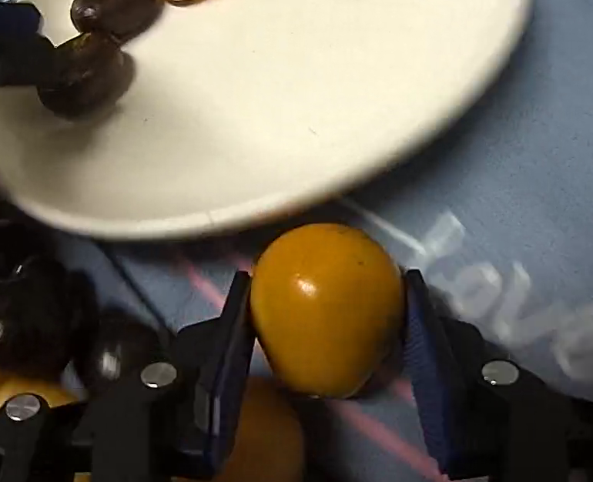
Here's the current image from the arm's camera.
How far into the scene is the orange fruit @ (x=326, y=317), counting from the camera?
0.101m

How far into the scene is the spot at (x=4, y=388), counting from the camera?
0.118m

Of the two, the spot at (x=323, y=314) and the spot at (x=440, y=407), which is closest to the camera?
The spot at (x=440, y=407)

